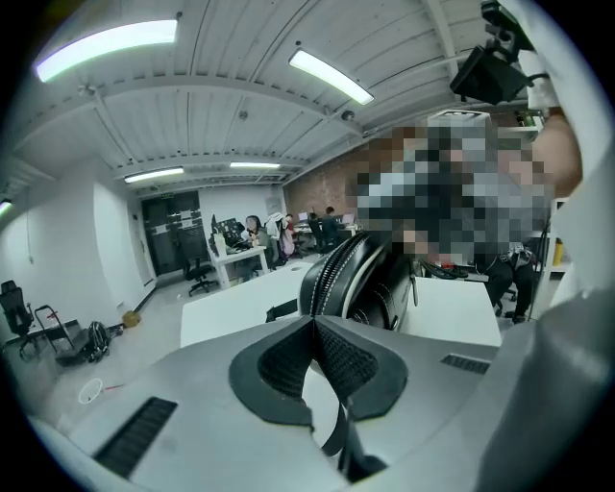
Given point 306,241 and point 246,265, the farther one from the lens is point 306,241.
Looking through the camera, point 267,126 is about 2.1 m away.
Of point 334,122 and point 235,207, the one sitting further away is point 235,207.
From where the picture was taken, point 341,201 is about 3.5 m away.
